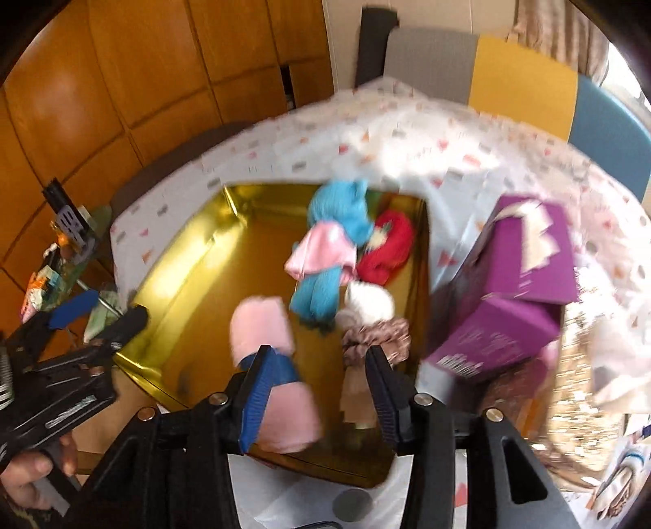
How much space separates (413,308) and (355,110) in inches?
25.00

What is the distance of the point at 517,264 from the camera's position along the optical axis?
0.339 ft

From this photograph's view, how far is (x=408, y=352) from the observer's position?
172 mm

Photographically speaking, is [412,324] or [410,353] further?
[412,324]

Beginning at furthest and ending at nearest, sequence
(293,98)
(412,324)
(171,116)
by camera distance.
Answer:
1. (293,98)
2. (171,116)
3. (412,324)

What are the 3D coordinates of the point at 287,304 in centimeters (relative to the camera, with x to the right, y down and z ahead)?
(-3.2, 2.1, 24.9)

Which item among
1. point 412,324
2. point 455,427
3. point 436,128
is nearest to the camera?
point 455,427

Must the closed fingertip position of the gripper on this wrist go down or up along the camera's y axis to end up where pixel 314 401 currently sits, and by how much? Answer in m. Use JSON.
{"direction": "down", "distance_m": 0.060}

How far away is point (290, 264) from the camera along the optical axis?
0.799 feet

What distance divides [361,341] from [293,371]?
0.067 meters

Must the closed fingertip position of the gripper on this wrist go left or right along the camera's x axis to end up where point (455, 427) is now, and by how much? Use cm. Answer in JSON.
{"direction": "right", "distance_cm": 4.4}

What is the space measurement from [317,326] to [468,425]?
6.92 inches

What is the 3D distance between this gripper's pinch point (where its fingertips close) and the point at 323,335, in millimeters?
97

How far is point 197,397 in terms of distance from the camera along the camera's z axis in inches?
7.88

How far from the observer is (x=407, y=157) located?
1.236ft

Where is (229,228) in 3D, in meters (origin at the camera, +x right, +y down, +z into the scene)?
(-0.130, -0.080, 0.339)

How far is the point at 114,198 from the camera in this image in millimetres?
577

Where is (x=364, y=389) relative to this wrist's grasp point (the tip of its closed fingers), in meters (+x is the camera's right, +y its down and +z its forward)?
(0.031, 0.039, 0.037)

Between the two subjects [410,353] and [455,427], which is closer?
[455,427]

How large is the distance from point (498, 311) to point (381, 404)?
0.261 ft

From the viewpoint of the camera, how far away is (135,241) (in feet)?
1.242

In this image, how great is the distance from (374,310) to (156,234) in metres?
0.400

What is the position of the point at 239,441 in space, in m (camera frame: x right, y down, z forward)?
(-0.024, 0.046, 0.060)

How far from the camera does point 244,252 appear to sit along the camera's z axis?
30.4 centimetres

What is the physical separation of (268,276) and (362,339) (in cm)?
14.0

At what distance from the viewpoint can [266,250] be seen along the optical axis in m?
0.298

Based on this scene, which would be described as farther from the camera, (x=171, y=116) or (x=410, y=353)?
(x=171, y=116)
